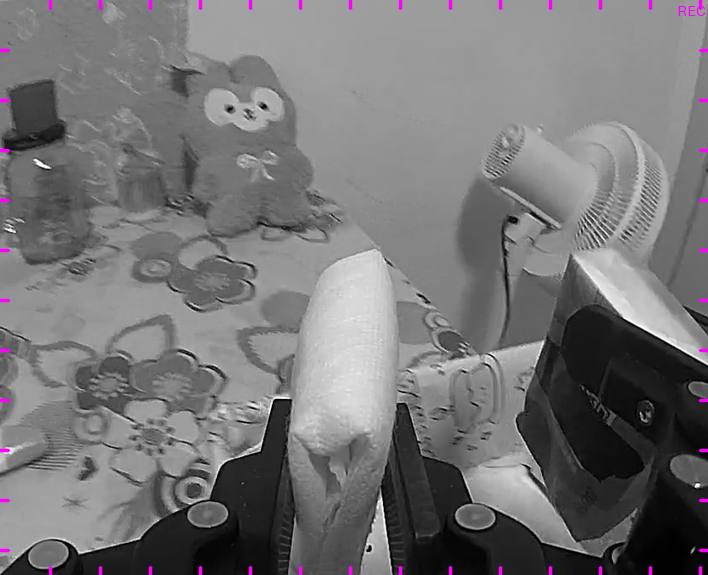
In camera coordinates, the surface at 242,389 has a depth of 364 mm.
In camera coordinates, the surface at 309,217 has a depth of 597 mm.
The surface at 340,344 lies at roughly 105 mm from the camera.
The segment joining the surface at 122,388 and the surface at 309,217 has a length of 313 mm.
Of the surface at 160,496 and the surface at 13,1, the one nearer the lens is the surface at 160,496.
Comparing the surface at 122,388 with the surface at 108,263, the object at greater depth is the surface at 108,263.
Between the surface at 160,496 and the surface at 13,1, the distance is 568 mm.
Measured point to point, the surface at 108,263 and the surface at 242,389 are 240 mm apart.
